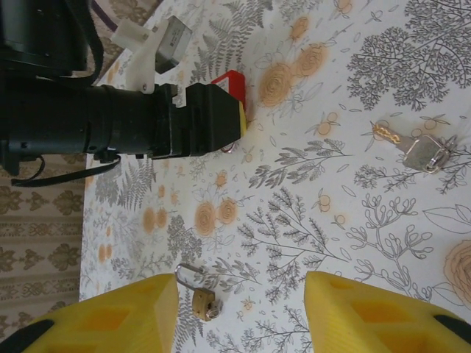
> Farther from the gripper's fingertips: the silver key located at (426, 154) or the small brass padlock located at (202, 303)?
The small brass padlock.
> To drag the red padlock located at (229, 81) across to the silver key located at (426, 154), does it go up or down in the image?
Down.
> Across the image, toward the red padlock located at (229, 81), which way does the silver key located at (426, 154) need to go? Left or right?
Left.
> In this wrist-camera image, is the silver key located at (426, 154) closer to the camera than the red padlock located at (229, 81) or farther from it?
Closer.
